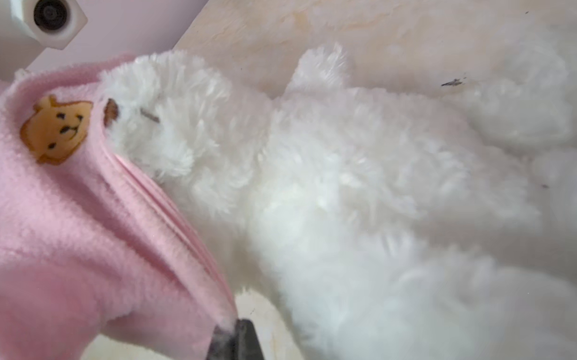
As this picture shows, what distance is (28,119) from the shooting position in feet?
0.31

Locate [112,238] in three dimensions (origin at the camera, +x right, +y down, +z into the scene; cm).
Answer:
(-5.2, 1.6, 8.7)

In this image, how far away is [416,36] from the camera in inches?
12.83

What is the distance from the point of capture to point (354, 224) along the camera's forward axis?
101mm

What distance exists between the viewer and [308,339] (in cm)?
10.0

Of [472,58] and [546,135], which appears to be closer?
[546,135]

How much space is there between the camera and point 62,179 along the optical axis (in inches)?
3.57

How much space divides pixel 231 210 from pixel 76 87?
2.81 inches

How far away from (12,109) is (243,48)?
0.42m

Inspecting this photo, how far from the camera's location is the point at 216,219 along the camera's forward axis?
11.2cm

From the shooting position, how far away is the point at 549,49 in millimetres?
240

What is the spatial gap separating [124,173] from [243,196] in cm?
4.2

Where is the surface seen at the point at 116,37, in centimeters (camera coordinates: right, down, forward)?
(-35.4, -27.6, 58.8)

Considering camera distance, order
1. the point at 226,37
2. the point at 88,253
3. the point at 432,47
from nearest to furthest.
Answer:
the point at 88,253 < the point at 432,47 < the point at 226,37

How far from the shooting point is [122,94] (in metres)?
0.10

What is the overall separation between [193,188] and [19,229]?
53 millimetres

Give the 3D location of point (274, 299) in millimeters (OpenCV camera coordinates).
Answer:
(-6, 38, 112)

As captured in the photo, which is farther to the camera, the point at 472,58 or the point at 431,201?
the point at 472,58

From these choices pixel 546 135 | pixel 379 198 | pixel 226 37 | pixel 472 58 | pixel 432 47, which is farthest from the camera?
pixel 226 37

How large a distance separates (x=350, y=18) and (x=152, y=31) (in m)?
0.47

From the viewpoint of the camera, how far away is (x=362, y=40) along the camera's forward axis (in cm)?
36.0

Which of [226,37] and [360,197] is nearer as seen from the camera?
[360,197]

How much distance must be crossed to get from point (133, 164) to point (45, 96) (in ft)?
0.14
